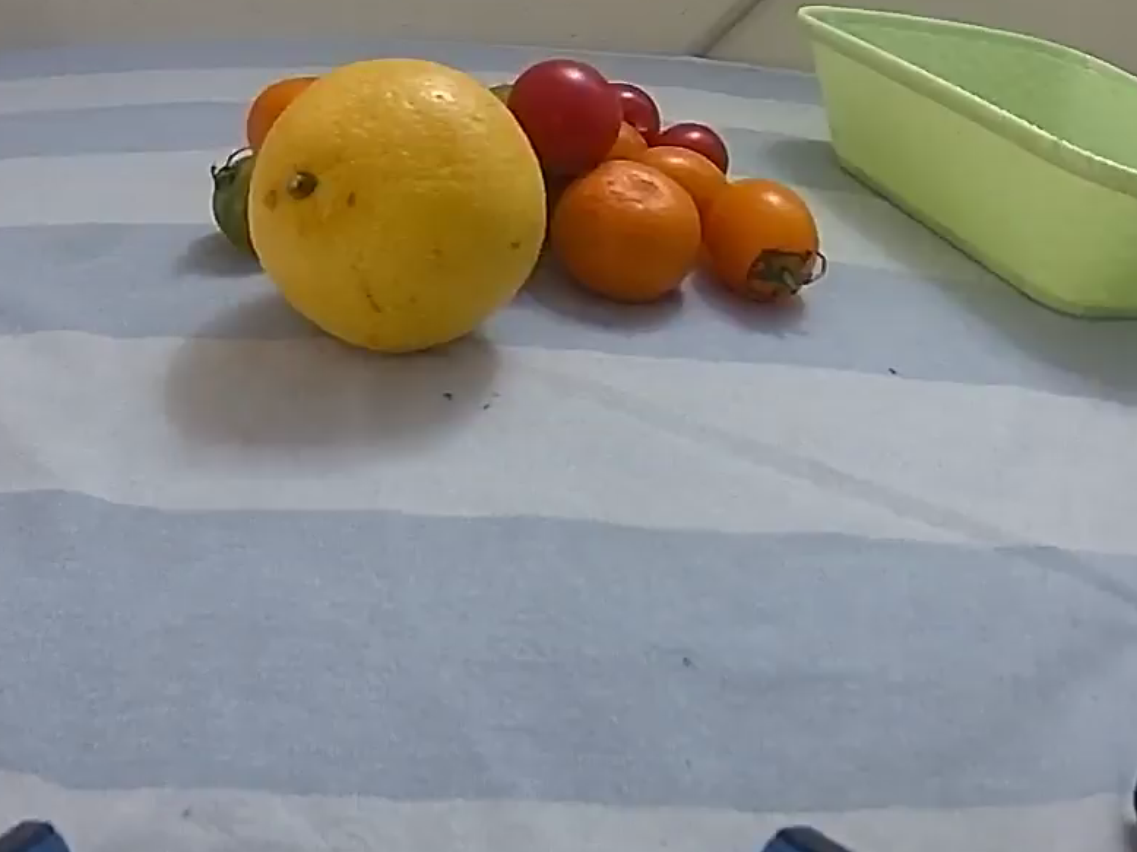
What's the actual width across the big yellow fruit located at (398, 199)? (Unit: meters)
0.063
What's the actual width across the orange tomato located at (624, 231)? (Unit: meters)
0.037
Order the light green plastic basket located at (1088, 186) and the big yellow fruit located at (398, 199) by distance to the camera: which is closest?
big yellow fruit
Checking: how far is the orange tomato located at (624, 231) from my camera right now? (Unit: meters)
0.253
